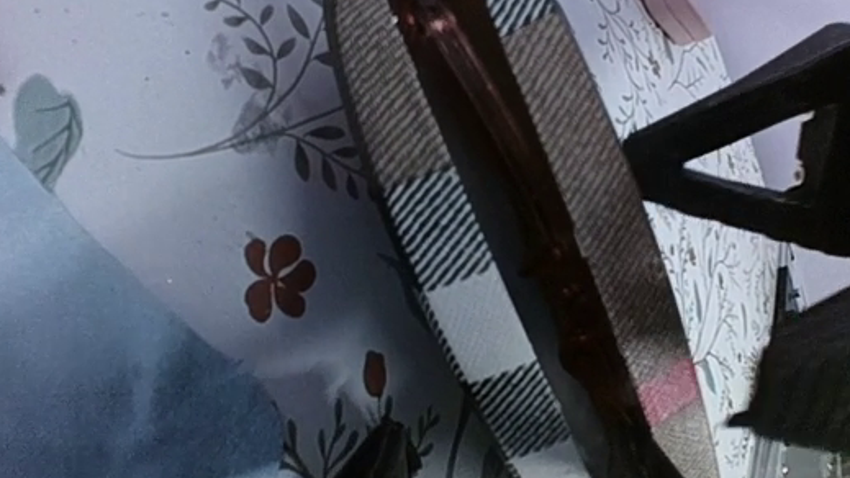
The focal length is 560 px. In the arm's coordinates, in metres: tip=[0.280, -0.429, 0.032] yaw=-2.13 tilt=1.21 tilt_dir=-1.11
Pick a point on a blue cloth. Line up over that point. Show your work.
Blue cloth: at (136, 444)
Spot straight below the gripper: (509, 449)
Gap right in the picture ≈ -0.057 m
Gap up in the picture ≈ -0.005 m
Picture right, in the arm's axes = (cos(yaw), sin(yaw)) = (cos(-2.13), sin(-2.13)) = (-0.531, -0.848)
Picture up, in the arm's axes = (-sin(yaw), cos(yaw)) = (0.848, -0.531)
Move = gap right × picture right + gap up × picture up = -0.057 × (-0.531, -0.848) + (-0.005) × (0.848, -0.531) = (0.026, 0.051) m
Goal = tip + move = (0.280, -0.429) + (0.026, 0.051) = (0.306, -0.378) m
Distance to move = √(0.026² + 0.051²) = 0.057 m
Lined up already (within 0.02 m)? 0.057 ≥ 0.02, so no
